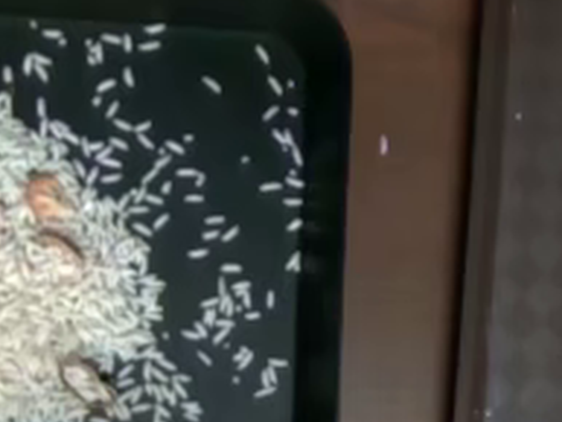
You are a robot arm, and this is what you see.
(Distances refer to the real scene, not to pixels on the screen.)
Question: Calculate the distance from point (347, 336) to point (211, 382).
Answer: about 4.9 cm

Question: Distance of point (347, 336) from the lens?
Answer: about 33.6 cm

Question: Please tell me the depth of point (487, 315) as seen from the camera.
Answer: about 33.9 cm

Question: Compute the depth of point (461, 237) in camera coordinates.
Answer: about 34.0 cm

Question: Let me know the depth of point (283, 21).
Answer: about 32.9 cm

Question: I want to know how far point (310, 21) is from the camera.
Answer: about 32.8 cm

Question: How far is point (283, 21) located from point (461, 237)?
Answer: about 9.9 cm

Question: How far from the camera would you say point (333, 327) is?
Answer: about 33.0 cm

